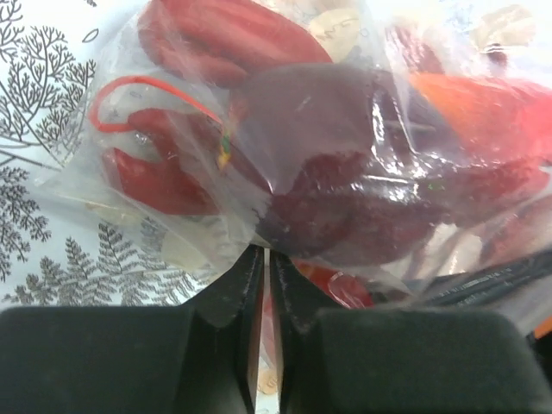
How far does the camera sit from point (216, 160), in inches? 4.8 in
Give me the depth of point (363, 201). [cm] 11.5 cm
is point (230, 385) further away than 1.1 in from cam yes
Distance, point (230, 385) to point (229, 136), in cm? 8.0 cm
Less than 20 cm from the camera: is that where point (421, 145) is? yes
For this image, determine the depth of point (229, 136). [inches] 4.7 in
